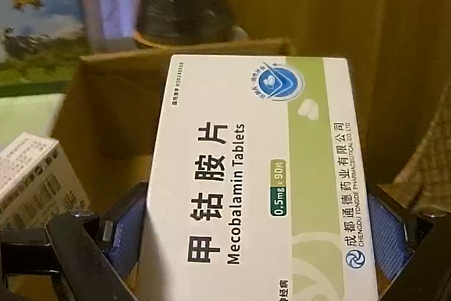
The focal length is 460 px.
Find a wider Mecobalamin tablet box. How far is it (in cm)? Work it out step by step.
Position in the image: (258, 185)
Edge pixels: (149, 185), (366, 193)
Apparent size = sqrt((366 - 149)**2 + (193 - 185)**2) = 217 px
Actual size ~ 6.2 cm
Depth = focal length * actual size / apparent size = 460 * 6.2 / 217 = 13.1 cm
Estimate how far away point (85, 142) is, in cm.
41.6
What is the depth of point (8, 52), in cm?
56.1
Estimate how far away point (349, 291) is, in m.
0.11
